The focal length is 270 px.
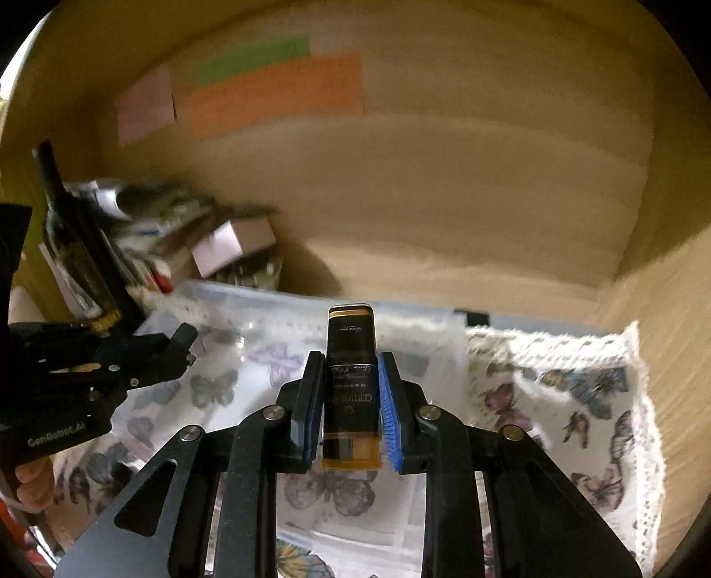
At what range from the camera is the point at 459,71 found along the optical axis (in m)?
0.160

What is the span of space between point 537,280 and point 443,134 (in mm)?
194

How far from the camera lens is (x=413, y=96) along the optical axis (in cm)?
18.9

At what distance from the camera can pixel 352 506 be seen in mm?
147

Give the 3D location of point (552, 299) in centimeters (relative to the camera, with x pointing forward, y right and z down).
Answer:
(26.9, 25.0, 0.6)

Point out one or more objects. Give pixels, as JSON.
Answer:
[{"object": "dark wine bottle", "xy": [76, 249]}]

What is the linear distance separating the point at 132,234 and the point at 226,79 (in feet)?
0.649

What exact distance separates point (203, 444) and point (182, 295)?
21.1 centimetres

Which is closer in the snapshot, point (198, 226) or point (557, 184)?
point (557, 184)

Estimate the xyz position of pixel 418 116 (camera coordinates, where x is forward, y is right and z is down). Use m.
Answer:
(0.200, 0.062, -0.157)

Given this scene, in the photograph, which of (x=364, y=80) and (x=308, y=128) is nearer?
(x=364, y=80)

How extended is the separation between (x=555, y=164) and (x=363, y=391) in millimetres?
260

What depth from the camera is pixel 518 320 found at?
0.253 meters

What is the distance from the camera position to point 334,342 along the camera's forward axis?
0.401ft

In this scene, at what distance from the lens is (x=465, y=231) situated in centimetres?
25.9

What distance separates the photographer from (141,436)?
0.177 meters

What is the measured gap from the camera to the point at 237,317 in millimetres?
269

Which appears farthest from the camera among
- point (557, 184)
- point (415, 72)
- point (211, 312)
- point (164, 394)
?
point (211, 312)
